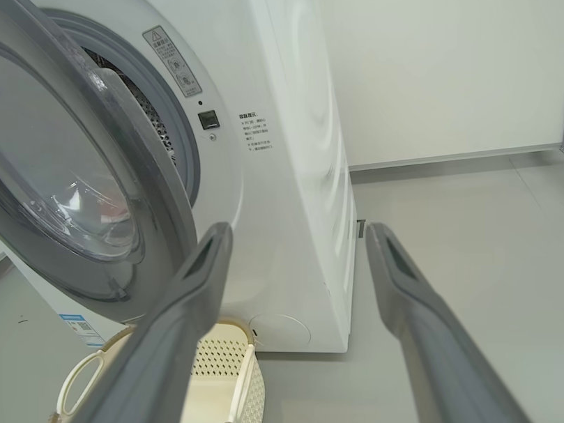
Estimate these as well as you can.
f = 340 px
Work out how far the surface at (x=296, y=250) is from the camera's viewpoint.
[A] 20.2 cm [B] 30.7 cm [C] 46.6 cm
[C] 46.6 cm
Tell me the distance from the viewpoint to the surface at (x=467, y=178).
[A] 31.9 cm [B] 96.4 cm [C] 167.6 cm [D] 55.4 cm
[B] 96.4 cm
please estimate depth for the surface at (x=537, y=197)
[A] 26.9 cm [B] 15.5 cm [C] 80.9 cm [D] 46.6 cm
[C] 80.9 cm
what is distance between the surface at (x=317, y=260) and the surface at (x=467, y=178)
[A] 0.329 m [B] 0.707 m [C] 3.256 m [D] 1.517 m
[B] 0.707 m
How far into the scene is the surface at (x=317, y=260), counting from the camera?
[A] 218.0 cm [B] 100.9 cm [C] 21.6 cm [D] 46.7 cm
[D] 46.7 cm
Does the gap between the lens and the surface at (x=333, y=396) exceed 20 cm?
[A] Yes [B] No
[A] Yes
